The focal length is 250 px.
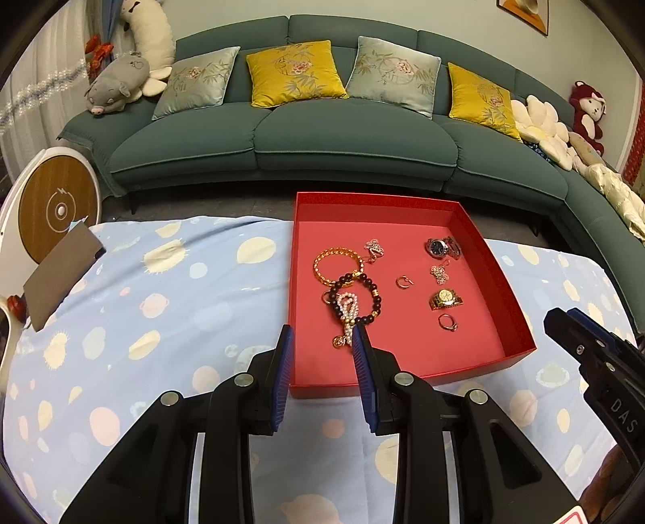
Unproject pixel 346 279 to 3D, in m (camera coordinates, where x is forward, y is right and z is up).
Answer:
(0.273, 0.024, -0.009)

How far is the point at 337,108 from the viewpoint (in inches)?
31.64

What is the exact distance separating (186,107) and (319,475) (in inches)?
52.31

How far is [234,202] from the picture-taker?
1.030 meters

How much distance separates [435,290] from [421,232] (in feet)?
0.340

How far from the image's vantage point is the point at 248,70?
0.889 m

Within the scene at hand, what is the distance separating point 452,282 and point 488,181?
72.6cm

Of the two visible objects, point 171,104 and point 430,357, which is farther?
point 171,104

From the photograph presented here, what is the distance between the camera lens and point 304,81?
84.0cm

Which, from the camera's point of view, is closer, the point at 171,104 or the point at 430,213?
the point at 430,213

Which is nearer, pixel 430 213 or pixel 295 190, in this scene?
pixel 430 213

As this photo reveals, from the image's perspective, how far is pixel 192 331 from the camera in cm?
22.8

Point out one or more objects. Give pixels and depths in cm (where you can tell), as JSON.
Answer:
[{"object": "dark bead bracelet", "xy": [373, 288]}, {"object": "ring", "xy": [448, 323]}, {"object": "green sofa", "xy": [323, 141], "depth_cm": 71.4}, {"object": "silver watch", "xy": [442, 247], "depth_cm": 30.2}, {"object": "gold bangle", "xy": [323, 264]}, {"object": "gold watch", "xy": [446, 299], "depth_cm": 25.2}]

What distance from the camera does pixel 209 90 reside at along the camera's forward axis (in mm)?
828

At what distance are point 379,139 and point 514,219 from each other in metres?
0.949

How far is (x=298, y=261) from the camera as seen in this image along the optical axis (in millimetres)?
296

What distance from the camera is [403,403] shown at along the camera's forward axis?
0.069 metres

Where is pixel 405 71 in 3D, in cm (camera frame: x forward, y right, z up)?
(81.3, 36.7, 89.4)
